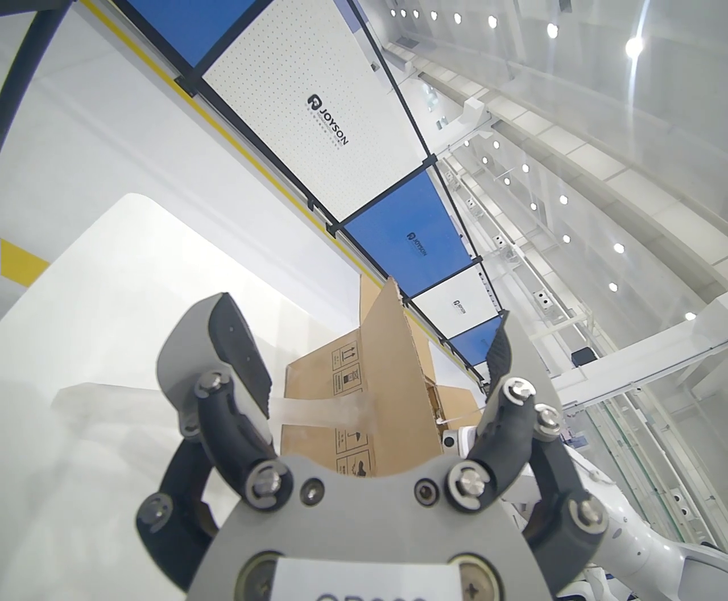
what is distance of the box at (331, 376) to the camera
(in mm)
381 mm.
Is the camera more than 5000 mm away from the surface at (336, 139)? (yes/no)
No.
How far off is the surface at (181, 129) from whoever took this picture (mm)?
1431 mm.
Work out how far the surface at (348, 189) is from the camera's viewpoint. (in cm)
236.6 cm.
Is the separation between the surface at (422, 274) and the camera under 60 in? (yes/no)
No.
